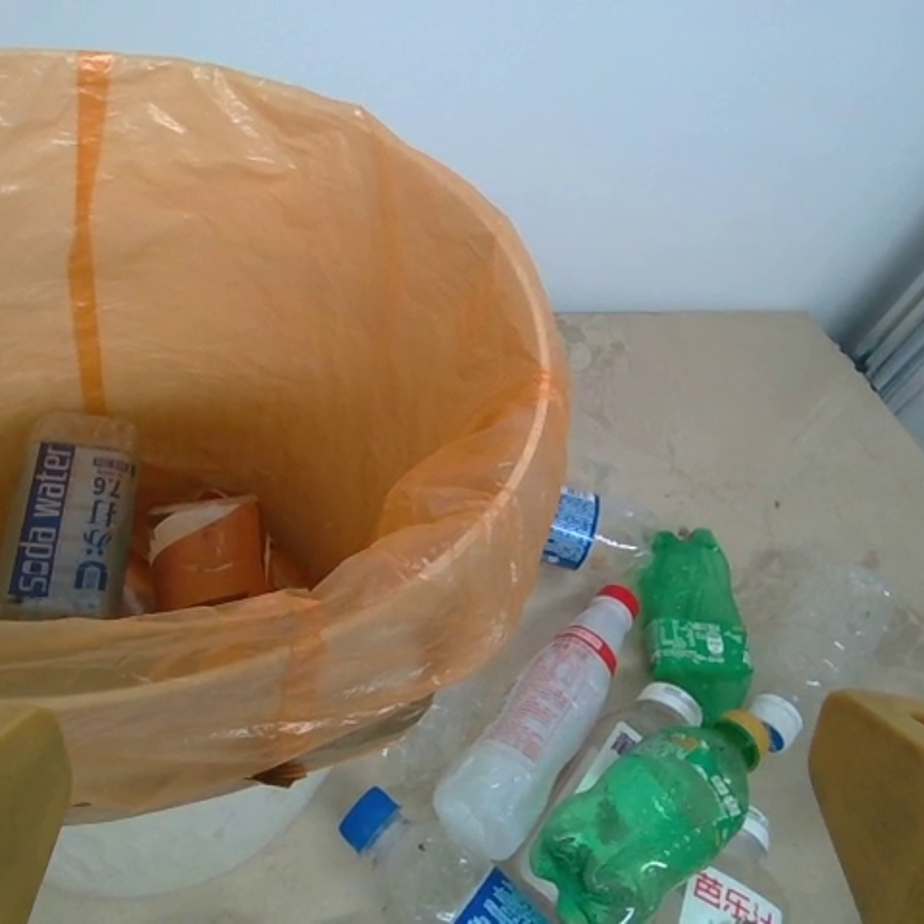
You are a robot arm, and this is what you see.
(1) Were the photo reflected across its horizontal midline, where would the crumpled orange-labelled bottle at column 212, row 549 end up, left or right?
Solution: left
(2) Does the crumpled orange-labelled bottle at column 212, row 549 appear somewhere other than right of the photo's centre?
Solution: yes
(3) Would the orange liner have a smaller row number than the crumpled orange-labelled bottle at column 212, row 549 in an image array where row 0 is the top?
Solution: yes
(4) If the photo were mistakenly rotated 180 degrees and then flipped top-to-bottom, which side of centre would the orange liner be on, left or right?
Solution: right
(5) If you spun the picture half a turn, which of the green bottle at column 645, row 828 or the crumpled orange-labelled bottle at column 212, row 549 would sit lower in the frame?
Solution: the crumpled orange-labelled bottle
(6) Suppose the green bottle at column 645, row 828 gets towed away from the orange liner. Which side of the green bottle at column 645, row 828 is at the back, right or left?
Solution: left
